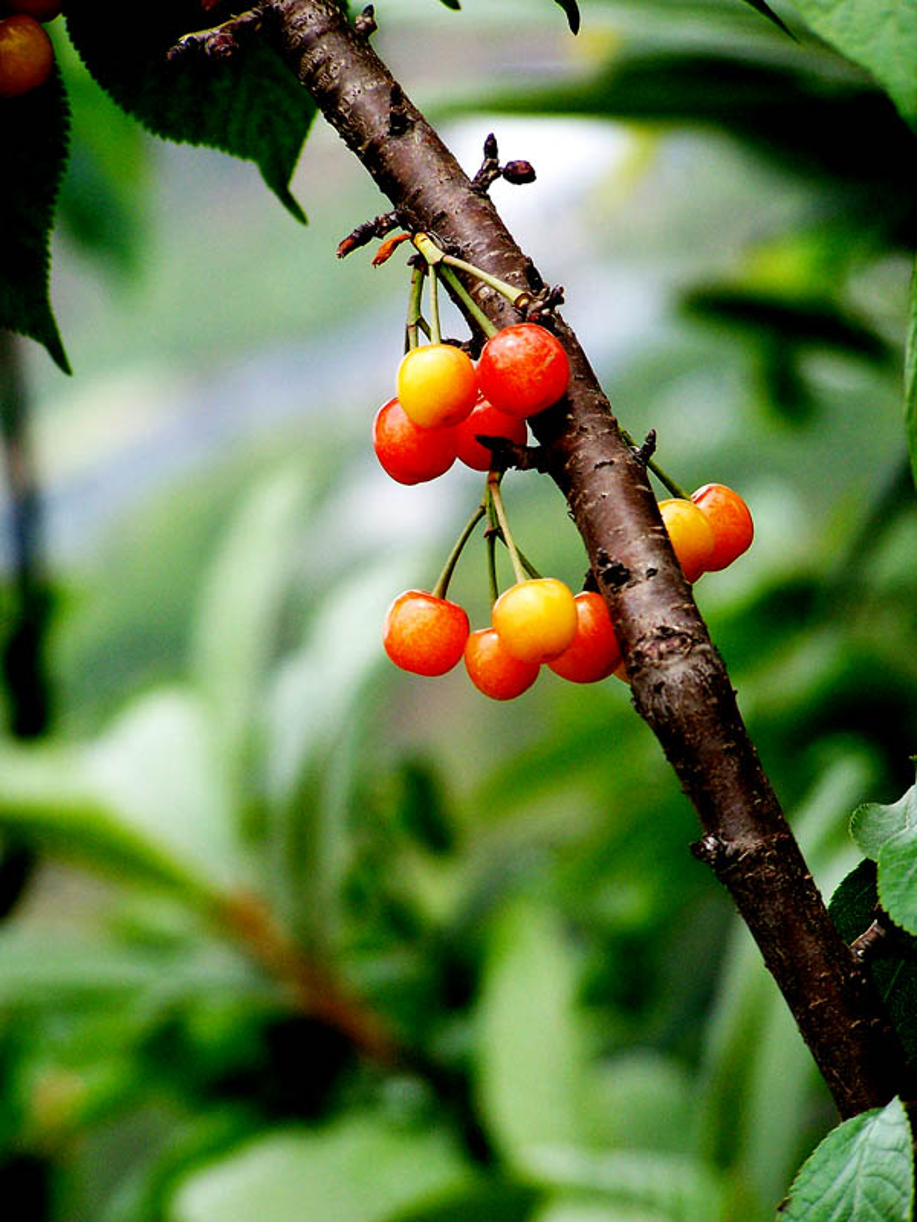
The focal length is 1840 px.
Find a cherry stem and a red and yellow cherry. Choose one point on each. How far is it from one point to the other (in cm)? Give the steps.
Cherry stem: pixel (505, 524), depth ≈ 37.1 cm
Red and yellow cherry: pixel (523, 370), depth ≈ 35.2 cm
Gap across the image ≈ 2.9 cm
Depth gap = 37.1 - 35.2 = 1.9 cm
Total distance = √(gap across the image² + depth gap²) = √(2.9² + 1.9²) = 3.5 cm
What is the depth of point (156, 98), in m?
0.445
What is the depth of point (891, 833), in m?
0.381
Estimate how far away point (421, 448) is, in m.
0.397
